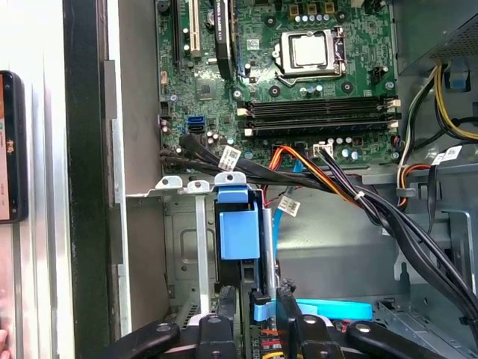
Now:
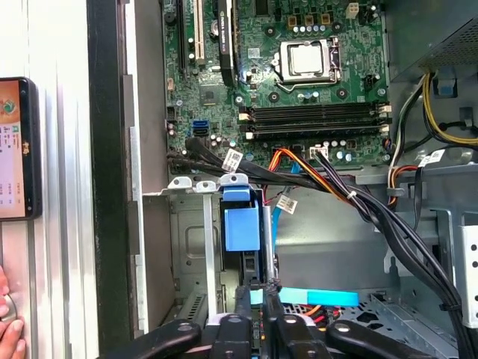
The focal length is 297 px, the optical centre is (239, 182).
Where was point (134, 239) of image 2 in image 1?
[116, 247]
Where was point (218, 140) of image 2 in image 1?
[215, 137]
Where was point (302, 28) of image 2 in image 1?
[305, 18]
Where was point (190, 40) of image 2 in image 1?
[185, 30]
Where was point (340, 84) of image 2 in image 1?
[346, 78]
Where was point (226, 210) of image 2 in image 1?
[221, 213]
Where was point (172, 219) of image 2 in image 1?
[166, 222]
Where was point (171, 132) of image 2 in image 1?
[164, 129]
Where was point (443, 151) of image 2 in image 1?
[460, 148]
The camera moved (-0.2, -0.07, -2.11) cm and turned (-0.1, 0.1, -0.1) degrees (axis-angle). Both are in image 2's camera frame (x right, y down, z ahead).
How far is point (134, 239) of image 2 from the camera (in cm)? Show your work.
Match in image 1: (116, 247)
Lens distortion: small
With the camera's turn undone = (116, 247) rotated by (0.1, -0.1, 0.1) degrees = (115, 246)
Disparity in x = 115 - 134 = -19 px
Pixels from centre = 115 - 239 = -124 px
Depth = (focal length · move right - pixels from centre · move ahead) / disparity = (297 · (-0.2) - (-124) · (-2.11)) / (-19) = (-59.4 - 261.64) / (-19) = -321.04 / (-19) = 16.9 cm
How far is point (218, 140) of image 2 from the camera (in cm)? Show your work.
Match in image 1: (215, 137)
Lens distortion: small
With the camera's turn undone = (215, 137) rotated by (0.1, -0.1, 0.1) degrees = (215, 136)
Disparity in y = 136 - 140 = -4 px, too small to triangulate
Estimated depth ≈ 32.3 cm
